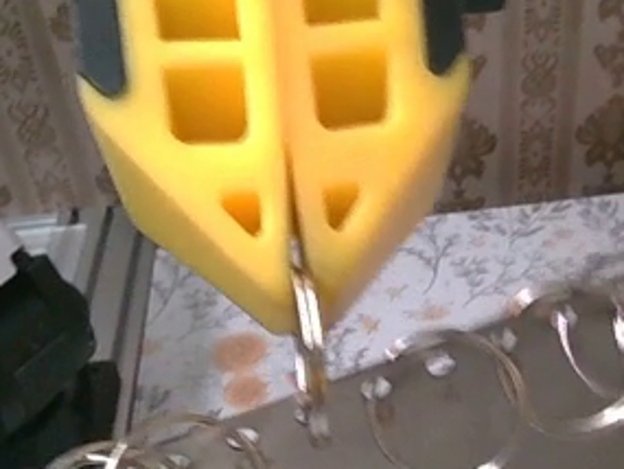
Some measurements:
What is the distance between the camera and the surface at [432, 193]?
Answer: Estimated at 12.5 cm.
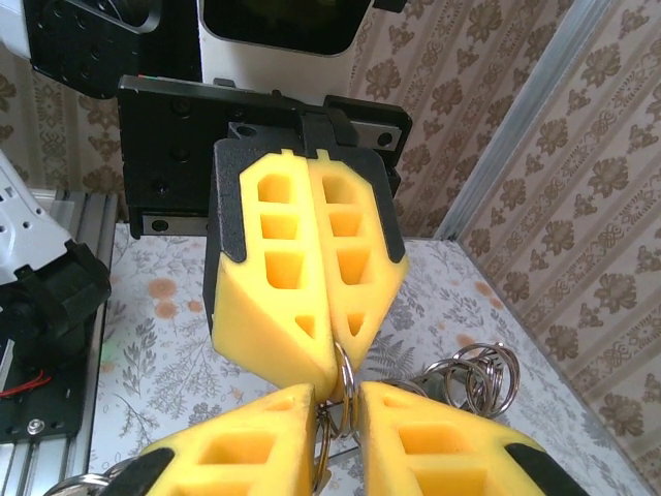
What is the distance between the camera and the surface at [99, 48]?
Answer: Estimated at 18.8 cm.
